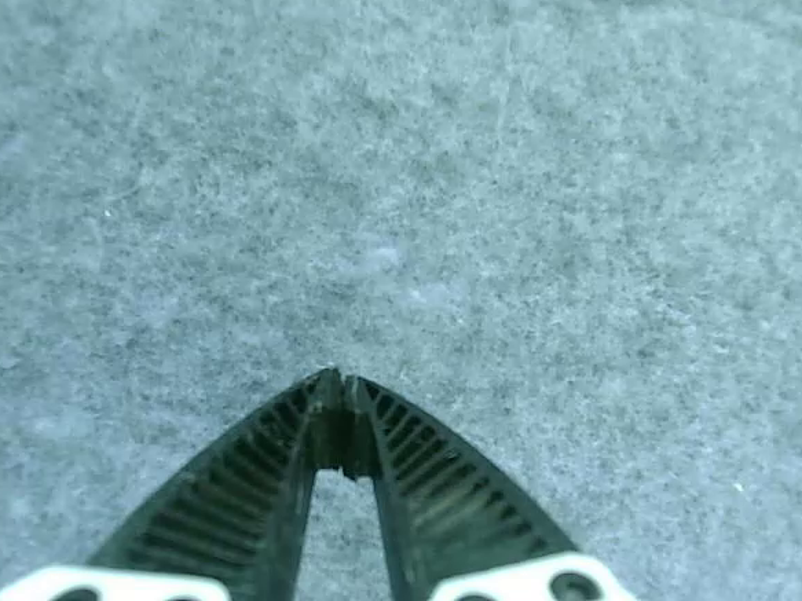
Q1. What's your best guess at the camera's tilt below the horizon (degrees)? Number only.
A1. 81

